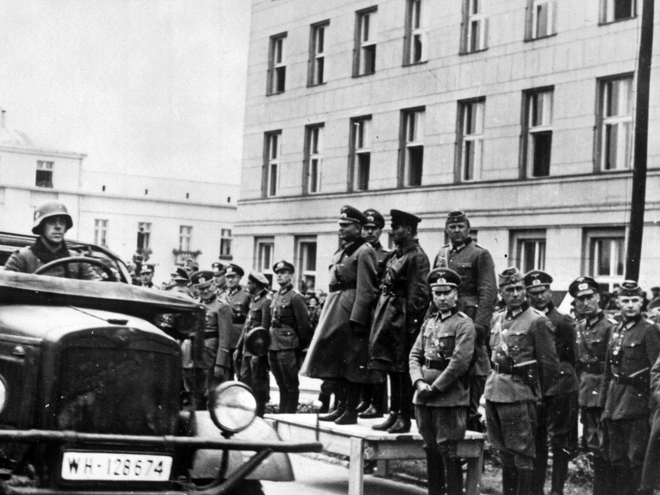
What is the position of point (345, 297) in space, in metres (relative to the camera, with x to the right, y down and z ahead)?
(0.14, 0.47, 9.58)

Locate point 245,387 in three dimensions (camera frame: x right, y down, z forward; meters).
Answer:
(-0.48, 0.78, 5.65)

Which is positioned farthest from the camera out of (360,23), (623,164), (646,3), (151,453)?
(360,23)

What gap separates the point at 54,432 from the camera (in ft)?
15.2

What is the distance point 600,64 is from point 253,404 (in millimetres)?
16622

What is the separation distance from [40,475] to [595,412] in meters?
5.47

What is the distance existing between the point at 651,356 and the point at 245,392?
12.2 feet

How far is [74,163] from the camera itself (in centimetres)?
2093

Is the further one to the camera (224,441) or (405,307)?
(405,307)

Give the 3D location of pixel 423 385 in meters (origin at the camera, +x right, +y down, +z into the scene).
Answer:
(0.73, 1.08, 7.94)

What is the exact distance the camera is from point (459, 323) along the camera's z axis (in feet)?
26.3

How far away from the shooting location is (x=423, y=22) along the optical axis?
24.4 m

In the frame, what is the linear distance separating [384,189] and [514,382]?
712 inches

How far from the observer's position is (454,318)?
808 centimetres

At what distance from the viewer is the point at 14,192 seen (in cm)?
2214

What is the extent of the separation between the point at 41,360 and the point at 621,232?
57.0 feet

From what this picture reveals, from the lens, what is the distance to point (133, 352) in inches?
204

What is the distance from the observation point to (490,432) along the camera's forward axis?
25.6 ft

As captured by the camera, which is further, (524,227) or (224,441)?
(524,227)

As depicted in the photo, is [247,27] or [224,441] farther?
[247,27]

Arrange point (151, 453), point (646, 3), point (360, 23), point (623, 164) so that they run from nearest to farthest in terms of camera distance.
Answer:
point (151, 453) → point (646, 3) → point (623, 164) → point (360, 23)

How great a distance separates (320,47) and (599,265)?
10678 mm

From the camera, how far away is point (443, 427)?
7.96 m
